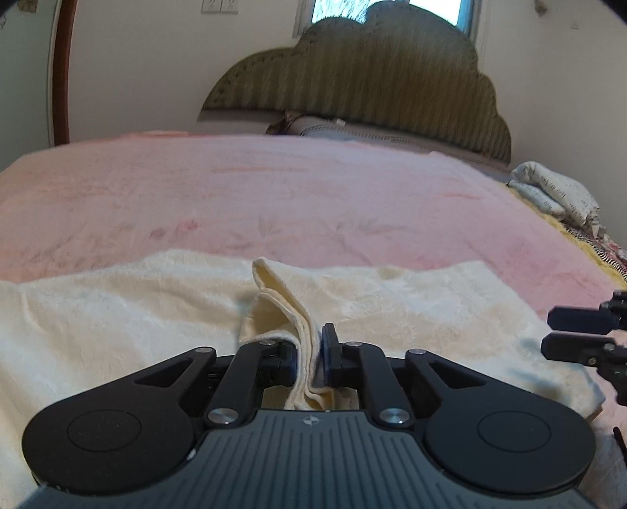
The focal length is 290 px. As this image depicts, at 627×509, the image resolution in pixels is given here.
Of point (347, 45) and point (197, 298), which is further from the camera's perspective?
point (347, 45)

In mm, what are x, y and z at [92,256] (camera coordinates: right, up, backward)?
(-189, 6, -202)

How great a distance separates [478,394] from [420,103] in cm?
171.9

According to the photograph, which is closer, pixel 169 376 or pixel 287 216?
pixel 169 376

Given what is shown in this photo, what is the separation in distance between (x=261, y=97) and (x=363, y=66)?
53.2 centimetres

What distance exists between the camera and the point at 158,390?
0.07m

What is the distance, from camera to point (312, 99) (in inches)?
48.95

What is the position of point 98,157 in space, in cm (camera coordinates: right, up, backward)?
(-33.9, 17.0, -35.5)

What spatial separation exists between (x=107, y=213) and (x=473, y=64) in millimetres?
1983

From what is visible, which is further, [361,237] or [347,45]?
[347,45]

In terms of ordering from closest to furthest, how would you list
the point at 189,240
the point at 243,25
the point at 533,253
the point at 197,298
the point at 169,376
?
the point at 169,376 → the point at 197,298 → the point at 189,240 → the point at 533,253 → the point at 243,25

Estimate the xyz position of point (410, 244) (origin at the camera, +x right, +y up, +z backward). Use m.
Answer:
(0.113, 0.021, -0.316)

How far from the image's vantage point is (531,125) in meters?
1.59

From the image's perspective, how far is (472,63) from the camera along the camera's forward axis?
50.17 inches

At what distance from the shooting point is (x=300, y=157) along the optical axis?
0.49 meters

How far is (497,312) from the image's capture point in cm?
21.6

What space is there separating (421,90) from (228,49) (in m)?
1.03

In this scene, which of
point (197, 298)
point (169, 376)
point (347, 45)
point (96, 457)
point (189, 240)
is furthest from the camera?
point (347, 45)

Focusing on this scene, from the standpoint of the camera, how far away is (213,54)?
1.01m

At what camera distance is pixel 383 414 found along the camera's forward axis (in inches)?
2.39

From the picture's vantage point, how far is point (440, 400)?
64 mm

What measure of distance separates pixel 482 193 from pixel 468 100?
1361mm

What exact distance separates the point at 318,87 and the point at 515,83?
153.0 centimetres
